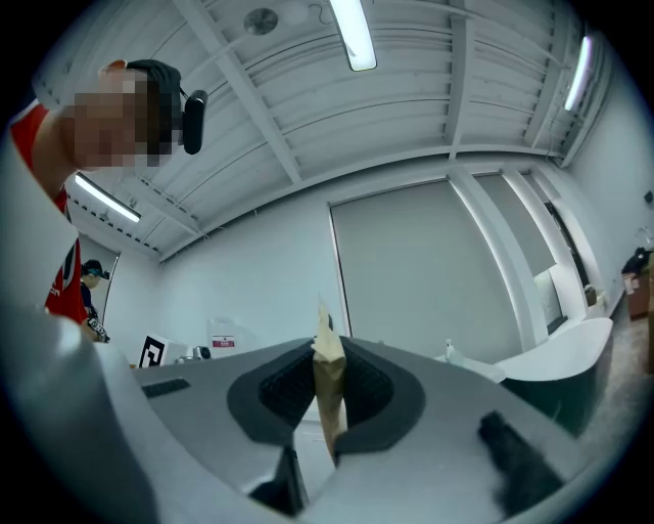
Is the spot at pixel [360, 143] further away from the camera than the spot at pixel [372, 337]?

Yep.

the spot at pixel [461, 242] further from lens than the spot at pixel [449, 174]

Nope.

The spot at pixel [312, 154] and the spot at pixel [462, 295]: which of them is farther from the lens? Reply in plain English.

For the spot at pixel [312, 154] versus the spot at pixel [462, 295], the deeper object is the spot at pixel [312, 154].

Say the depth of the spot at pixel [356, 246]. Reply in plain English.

Along the camera's viewing axis, the spot at pixel [356, 246] is 1.5 m out.

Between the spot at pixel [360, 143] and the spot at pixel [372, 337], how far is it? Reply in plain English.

As the crow flies, the spot at pixel [372, 337] to the spot at pixel [360, 143] is 2.0 m.

